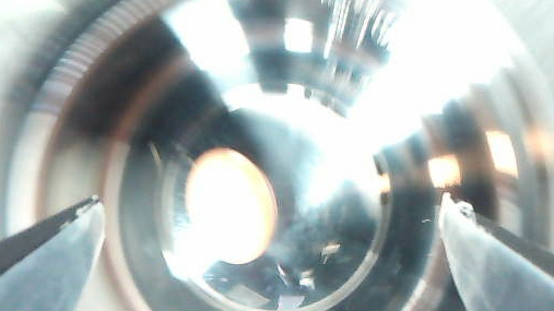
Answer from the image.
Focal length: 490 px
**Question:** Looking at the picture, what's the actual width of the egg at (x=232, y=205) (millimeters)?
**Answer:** 55 mm

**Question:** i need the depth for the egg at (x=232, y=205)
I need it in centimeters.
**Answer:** 30.0 cm

